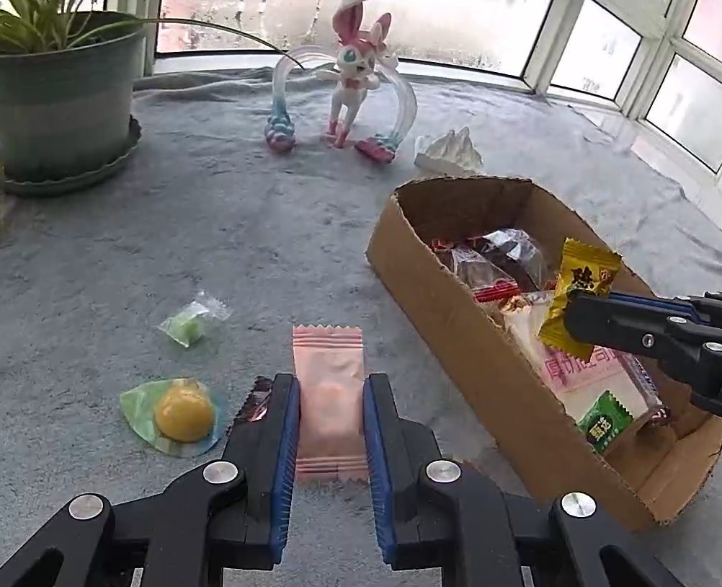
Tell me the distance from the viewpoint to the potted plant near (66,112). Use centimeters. 24.8 cm
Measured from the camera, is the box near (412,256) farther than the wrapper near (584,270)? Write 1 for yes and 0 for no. 1
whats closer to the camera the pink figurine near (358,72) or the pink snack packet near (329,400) the pink snack packet
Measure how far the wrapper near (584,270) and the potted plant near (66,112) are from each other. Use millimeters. 336 mm
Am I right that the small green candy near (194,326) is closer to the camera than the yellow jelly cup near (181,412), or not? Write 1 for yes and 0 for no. 0
